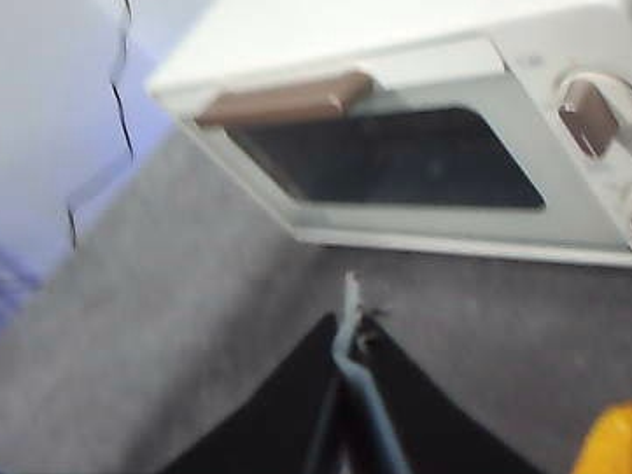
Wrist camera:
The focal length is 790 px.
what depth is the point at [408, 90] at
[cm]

39 cm.

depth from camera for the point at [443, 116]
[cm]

40 cm.

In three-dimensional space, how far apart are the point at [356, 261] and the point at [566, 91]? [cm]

31 cm.

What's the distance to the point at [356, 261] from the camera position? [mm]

612 mm.

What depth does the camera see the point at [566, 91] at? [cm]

32 cm.

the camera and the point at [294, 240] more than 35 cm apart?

Yes.

